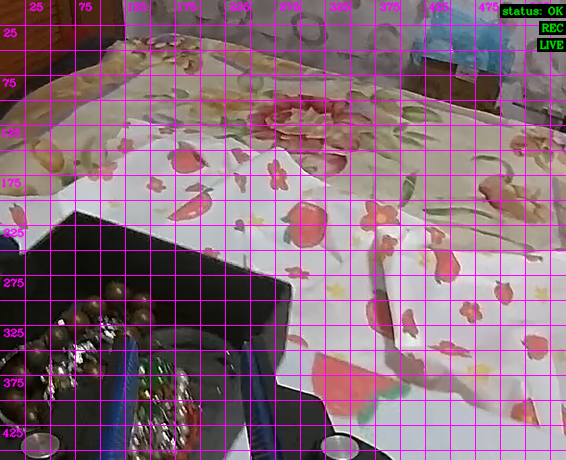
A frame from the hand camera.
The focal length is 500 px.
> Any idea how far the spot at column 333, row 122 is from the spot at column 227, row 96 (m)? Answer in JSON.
{"result_m": 0.271}
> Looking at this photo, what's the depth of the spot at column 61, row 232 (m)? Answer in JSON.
{"result_m": 0.241}
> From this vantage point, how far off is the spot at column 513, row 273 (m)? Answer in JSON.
{"result_m": 0.681}
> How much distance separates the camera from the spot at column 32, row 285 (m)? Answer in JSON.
{"result_m": 0.232}
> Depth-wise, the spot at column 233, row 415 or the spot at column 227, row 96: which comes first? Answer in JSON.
{"result": "spot at column 233, row 415"}
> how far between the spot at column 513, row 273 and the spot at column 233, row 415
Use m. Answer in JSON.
{"result_m": 0.615}
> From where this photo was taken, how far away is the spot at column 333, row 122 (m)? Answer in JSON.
{"result_m": 1.078}
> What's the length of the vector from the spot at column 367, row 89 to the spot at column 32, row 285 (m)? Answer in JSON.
{"result_m": 1.105}
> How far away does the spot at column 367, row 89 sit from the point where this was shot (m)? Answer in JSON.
{"result_m": 1.208}
